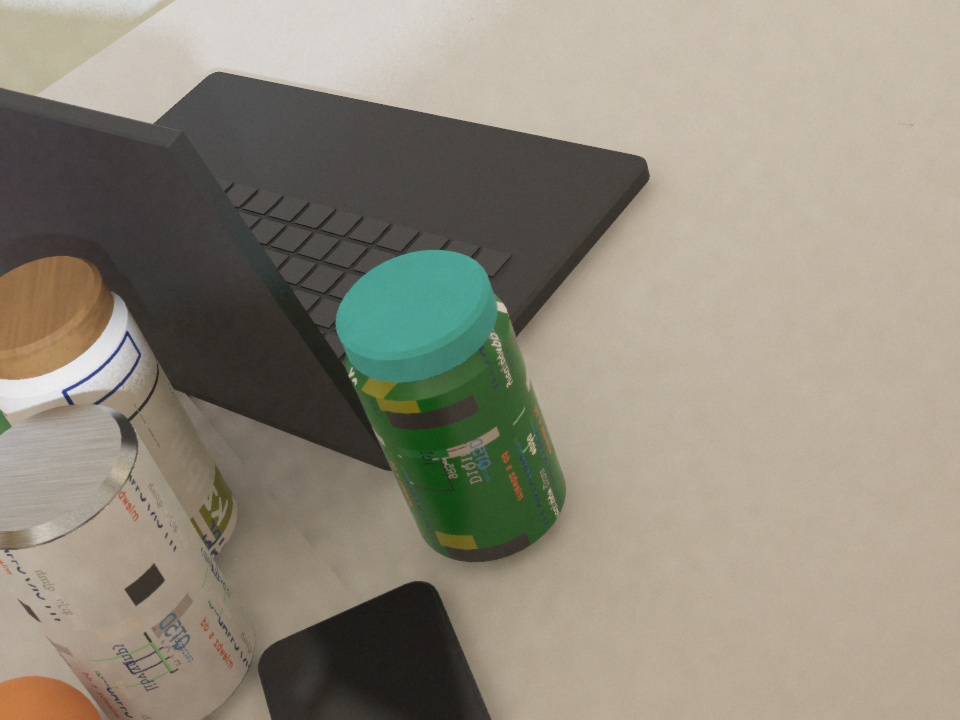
Operator: Looking at this photo, is pixel [804, 705] or the laptop at [308, 215] farther from where the picture was taken?
Robot: The laptop at [308, 215] is further away.
Operator: How far does the camera sit from the can at [116, 568]? Measure in cm.
Robot: Maybe 52.6 cm.
Operator: am i right that the jar at [452, 404] is further from camera than pixel [265, 363]
Robot: No
Operator: What is the depth value of pixel [523, 327]? Measure in cm.
Robot: 69.8 cm or so.
